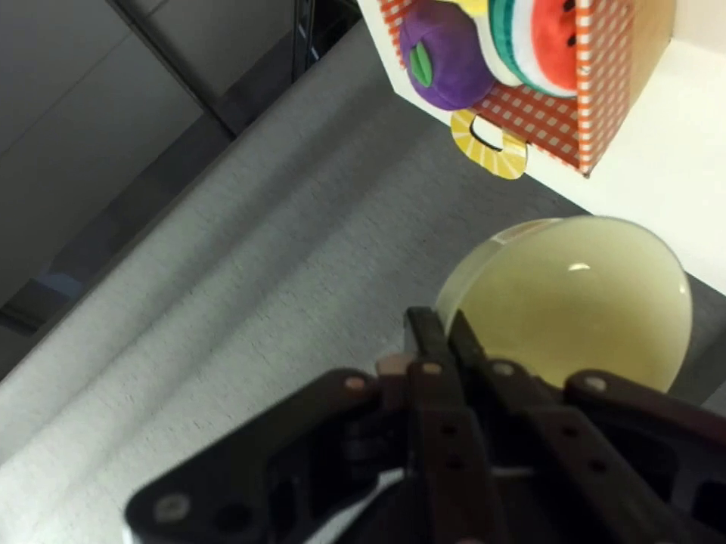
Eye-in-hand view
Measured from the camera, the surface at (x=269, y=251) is 1.442 m away.
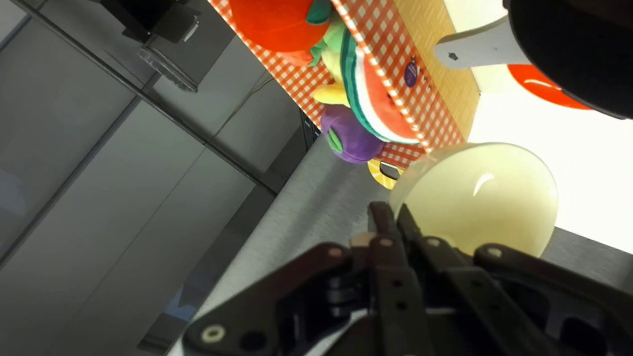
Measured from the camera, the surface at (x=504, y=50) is 0.217 m away.
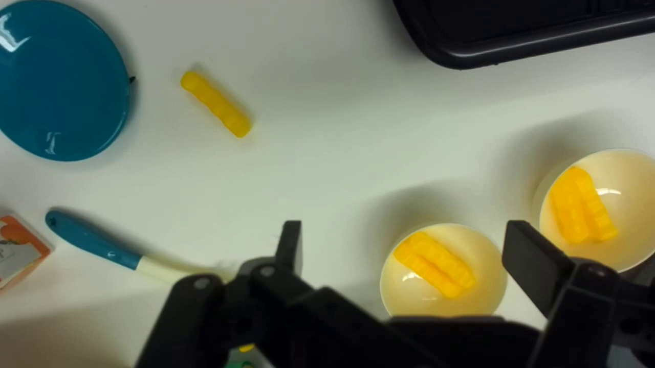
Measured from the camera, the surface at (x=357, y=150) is 0.257 m away.
